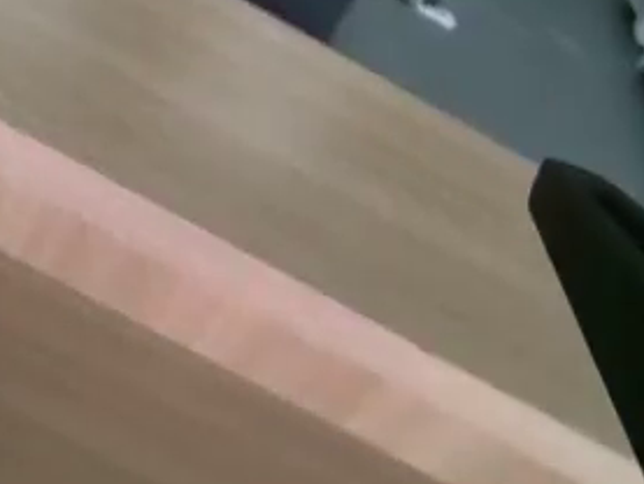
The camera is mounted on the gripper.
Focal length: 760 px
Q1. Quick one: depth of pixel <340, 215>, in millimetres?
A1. 322 mm

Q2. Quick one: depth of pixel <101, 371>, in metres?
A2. 0.527 m

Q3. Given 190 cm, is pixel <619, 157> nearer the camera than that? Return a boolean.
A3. false

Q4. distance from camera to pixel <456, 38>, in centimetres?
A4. 309.3 cm

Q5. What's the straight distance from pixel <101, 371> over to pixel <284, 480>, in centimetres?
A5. 15.4 cm

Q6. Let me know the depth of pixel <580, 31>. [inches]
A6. 146.7 in

